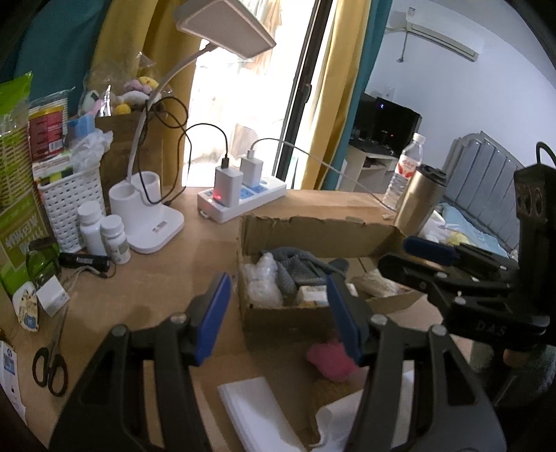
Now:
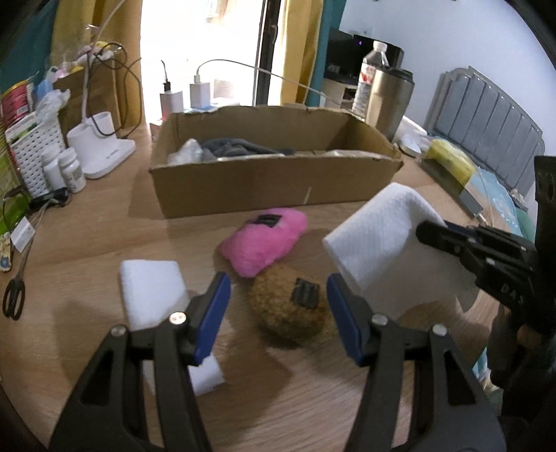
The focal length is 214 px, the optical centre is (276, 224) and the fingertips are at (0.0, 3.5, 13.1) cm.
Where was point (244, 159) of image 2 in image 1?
[325, 304]
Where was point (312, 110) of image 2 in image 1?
[367, 223]
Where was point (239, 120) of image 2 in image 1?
[305, 231]
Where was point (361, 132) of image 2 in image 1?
[403, 244]
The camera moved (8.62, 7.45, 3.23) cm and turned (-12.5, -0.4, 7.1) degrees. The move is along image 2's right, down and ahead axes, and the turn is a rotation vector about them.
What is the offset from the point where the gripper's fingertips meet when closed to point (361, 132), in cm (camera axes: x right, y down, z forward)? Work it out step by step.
Match in image 1: (403, 244)
Lens distortion: too large to triangulate
Estimated depth ~ 26.8 cm
Right of the camera ~ 12.2 cm
Down from the camera ~ -13.2 cm
From the fingertips = (right, down, depth) - fingertips = (12.2, -13.2, 26.8) - (0.0, 3.5, 13.1) = (12.2, -16.7, 13.7) cm
If I closed now, would that point be between the fingertips? no
